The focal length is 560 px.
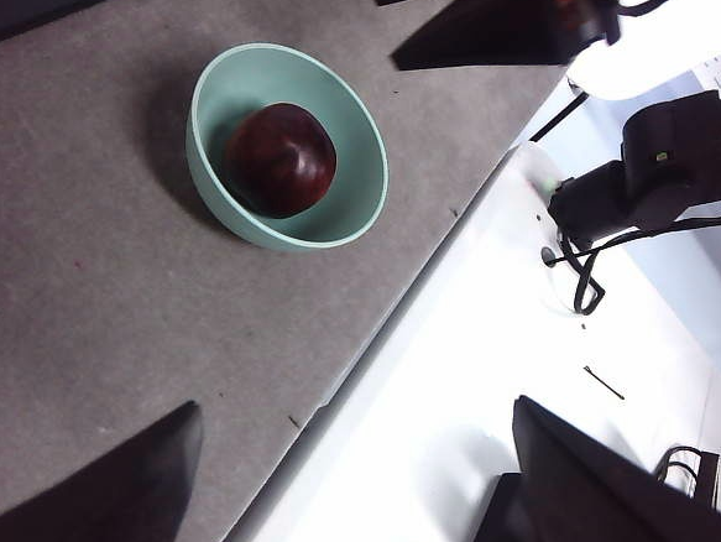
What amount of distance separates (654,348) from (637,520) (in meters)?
0.554

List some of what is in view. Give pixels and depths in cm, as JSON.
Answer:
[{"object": "bowl", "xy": [369, 217], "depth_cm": 32.1}, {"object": "plum", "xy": [278, 160], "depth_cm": 29.8}]

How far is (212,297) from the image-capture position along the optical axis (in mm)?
311

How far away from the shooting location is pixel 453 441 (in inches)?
14.98

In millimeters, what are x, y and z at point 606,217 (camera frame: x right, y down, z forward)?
(207, -45, 476)

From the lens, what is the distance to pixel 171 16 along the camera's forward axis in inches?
13.76

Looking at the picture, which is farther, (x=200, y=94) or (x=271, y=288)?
(x=271, y=288)

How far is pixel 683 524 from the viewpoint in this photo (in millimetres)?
74

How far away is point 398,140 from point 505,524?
28.4 centimetres

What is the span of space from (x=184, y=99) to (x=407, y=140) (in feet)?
0.577

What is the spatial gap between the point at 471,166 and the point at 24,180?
1.093 ft

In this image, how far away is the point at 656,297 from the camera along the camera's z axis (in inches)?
23.31

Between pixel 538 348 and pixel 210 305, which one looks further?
pixel 538 348

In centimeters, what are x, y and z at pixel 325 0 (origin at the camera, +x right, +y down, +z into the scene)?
(-2.6, -20.7, 43.4)

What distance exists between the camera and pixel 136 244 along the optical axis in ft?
0.969

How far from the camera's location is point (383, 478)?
1.117ft

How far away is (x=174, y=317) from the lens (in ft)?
0.972

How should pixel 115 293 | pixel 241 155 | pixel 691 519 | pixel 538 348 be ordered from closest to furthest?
1. pixel 691 519
2. pixel 115 293
3. pixel 241 155
4. pixel 538 348
